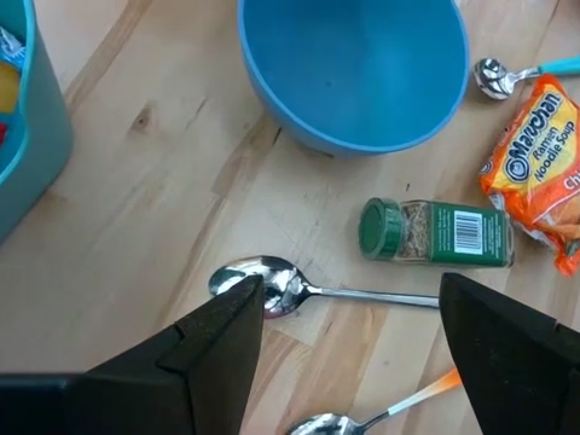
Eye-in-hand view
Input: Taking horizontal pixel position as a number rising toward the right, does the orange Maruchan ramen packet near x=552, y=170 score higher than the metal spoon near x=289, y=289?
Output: yes
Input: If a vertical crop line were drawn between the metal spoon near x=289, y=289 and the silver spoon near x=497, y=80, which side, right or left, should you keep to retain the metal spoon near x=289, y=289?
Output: left
